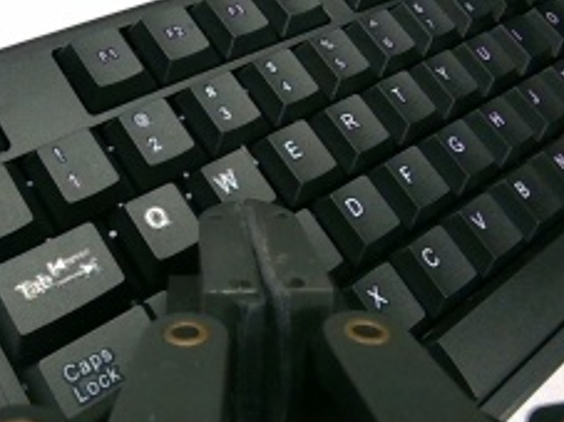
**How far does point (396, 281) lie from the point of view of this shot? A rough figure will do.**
12 centimetres.

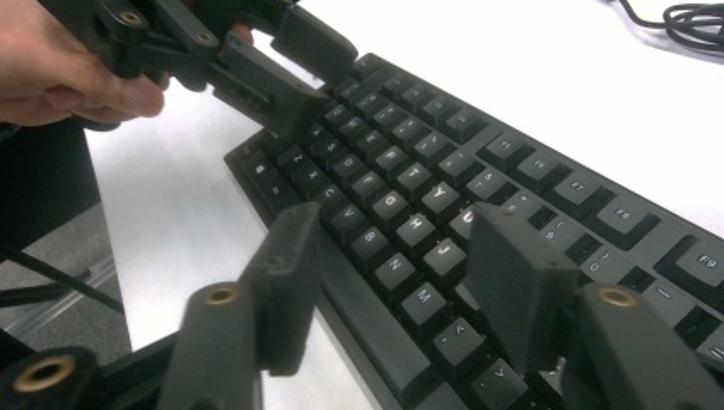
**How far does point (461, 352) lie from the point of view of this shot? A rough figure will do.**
13 centimetres.

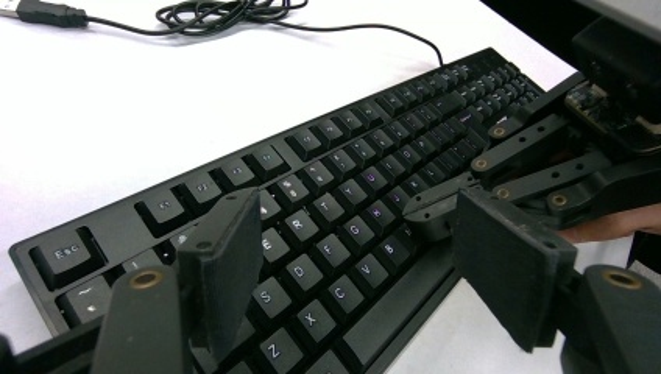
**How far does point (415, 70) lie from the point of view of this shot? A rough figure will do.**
33 centimetres.

